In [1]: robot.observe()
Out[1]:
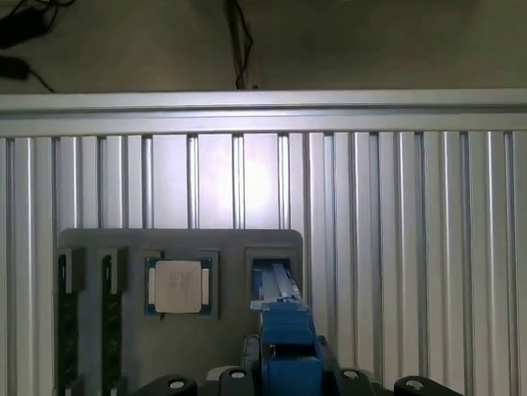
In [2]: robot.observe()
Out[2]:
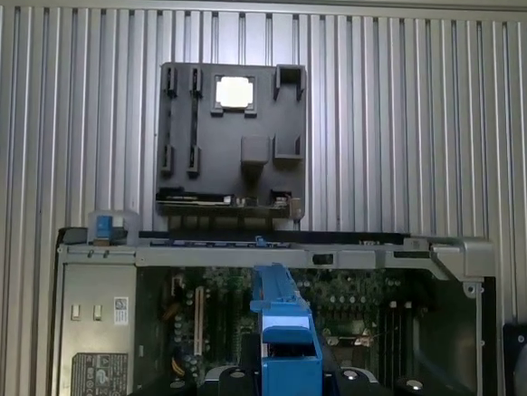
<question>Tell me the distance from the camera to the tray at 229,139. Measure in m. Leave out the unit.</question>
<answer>0.498</answer>
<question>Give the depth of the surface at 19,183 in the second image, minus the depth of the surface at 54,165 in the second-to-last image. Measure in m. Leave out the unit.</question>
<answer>0.173</answer>
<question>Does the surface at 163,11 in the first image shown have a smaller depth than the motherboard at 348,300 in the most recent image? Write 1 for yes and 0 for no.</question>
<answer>0</answer>
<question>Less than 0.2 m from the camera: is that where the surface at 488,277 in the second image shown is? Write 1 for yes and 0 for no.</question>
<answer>0</answer>
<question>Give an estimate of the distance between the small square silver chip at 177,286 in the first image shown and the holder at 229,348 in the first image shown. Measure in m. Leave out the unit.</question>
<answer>0.070</answer>
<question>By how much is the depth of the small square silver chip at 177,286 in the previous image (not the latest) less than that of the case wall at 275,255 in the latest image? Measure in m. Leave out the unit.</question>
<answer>0.048</answer>
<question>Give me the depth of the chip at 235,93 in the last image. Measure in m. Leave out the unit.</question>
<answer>0.491</answer>
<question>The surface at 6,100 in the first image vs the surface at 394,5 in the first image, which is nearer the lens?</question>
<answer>surface at 6,100 in the first image</answer>
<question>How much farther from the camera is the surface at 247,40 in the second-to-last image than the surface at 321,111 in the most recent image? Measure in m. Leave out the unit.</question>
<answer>0.641</answer>
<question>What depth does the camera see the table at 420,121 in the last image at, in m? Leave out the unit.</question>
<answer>0.527</answer>
